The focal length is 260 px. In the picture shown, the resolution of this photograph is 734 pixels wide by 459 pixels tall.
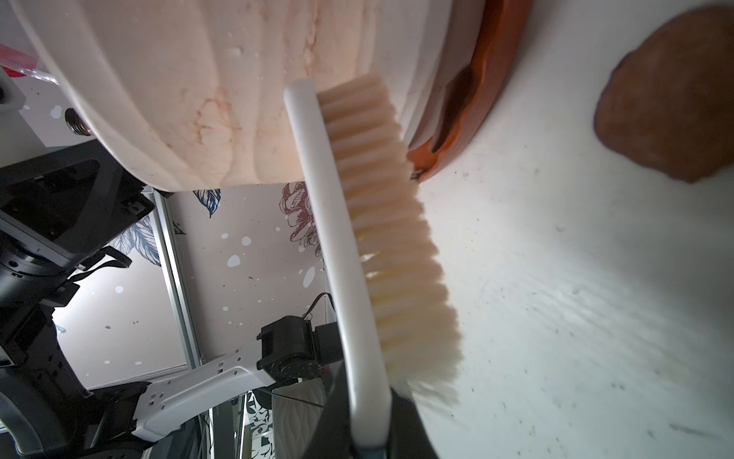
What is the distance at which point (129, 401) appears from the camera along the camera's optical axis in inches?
15.00

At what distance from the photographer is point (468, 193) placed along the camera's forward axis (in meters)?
0.157

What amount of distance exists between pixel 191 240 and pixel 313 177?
27.53 inches

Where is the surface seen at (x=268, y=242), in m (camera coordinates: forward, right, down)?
(0.696, -0.269, 0.039)

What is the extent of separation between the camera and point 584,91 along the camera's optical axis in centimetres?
9.4

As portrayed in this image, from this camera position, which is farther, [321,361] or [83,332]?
[83,332]

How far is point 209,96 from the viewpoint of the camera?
94mm

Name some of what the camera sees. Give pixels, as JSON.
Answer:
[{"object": "bristles", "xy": [397, 238]}]

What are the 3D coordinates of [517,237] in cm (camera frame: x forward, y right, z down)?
(12.8, 7.4, 0.5)

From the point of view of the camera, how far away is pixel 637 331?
0.088m

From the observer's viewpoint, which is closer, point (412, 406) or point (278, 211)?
point (412, 406)

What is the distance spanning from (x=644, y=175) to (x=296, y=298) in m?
0.787

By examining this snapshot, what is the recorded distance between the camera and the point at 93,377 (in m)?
0.646

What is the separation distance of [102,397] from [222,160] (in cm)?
49.1

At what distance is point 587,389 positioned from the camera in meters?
0.105

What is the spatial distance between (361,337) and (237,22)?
0.305 ft

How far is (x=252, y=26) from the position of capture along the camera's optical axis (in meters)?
0.079
